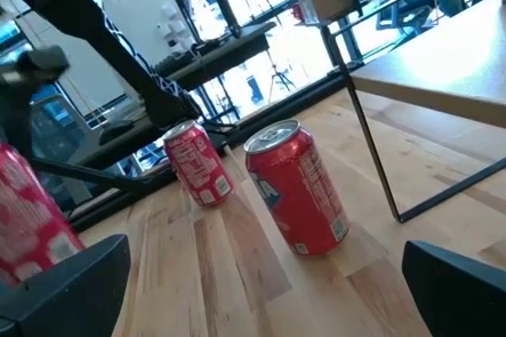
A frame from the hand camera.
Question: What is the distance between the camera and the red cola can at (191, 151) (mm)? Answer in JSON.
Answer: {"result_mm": 523}

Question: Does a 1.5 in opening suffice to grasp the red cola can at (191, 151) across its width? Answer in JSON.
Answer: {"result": false}

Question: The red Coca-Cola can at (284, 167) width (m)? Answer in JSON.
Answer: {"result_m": 0.060}

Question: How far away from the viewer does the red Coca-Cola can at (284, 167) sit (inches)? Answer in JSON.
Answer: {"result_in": 12.3}

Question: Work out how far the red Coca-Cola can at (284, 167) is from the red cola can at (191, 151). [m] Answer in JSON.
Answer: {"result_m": 0.238}

